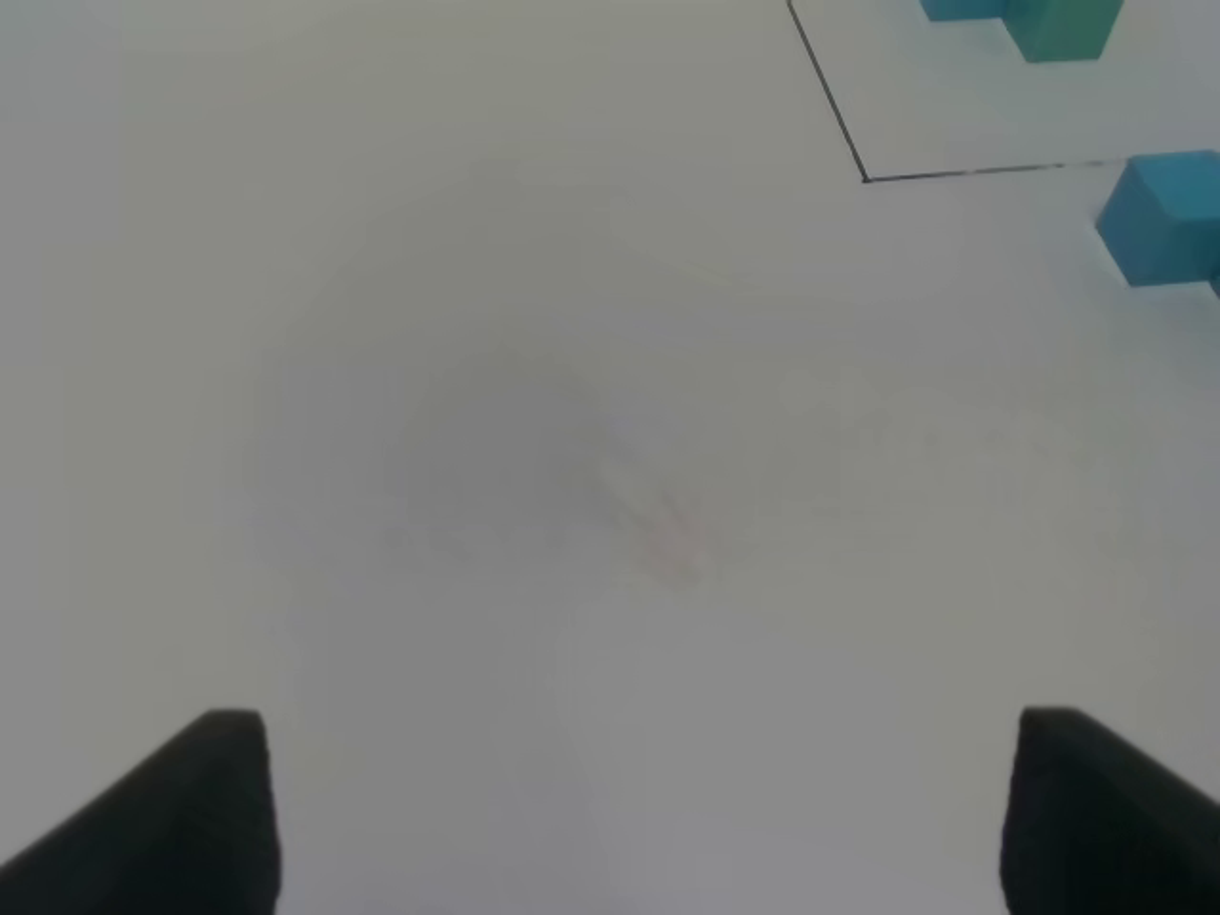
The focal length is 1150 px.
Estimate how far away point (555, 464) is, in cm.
42.2
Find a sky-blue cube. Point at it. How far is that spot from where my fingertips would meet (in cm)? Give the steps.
Where the fingertips would meet: pixel (652, 746), depth: about 12.4 cm
Sky-blue cube: pixel (1163, 214), depth: about 48.8 cm
Ahead = object depth - fingertip depth = 48.8 - 12.4 = 36.4 cm
Right of the fingertips: about 22.3 cm
Down from the fingertips: about -13.5 cm
Straight-line distance = sqrt(ahead^2 + right^2 + down^2) = sqrt(36.4^2 + 22.3^2 + (-13.5)^2) = 44.8 cm
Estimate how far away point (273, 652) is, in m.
0.368
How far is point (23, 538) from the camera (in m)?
0.383
